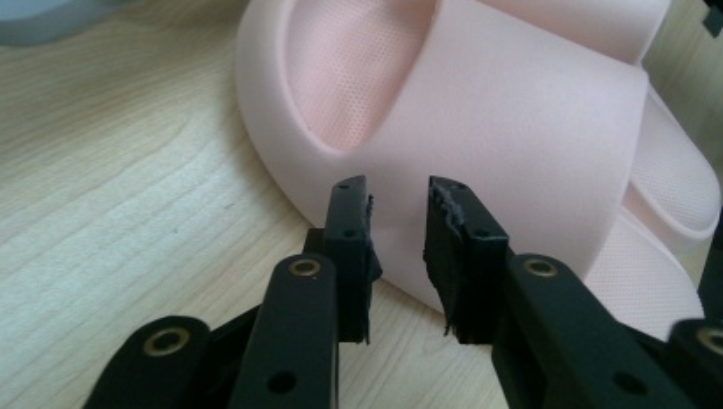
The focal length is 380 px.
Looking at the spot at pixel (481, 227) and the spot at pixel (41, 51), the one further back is the spot at pixel (41, 51).
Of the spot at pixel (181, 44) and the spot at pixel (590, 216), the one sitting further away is the spot at pixel (181, 44).
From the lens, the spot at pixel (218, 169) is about 14.0 cm away.
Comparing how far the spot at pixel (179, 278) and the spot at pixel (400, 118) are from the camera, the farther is the spot at pixel (179, 278).
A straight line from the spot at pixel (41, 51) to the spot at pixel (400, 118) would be 12.6 cm long.
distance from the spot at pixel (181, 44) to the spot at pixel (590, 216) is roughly 15.4 cm
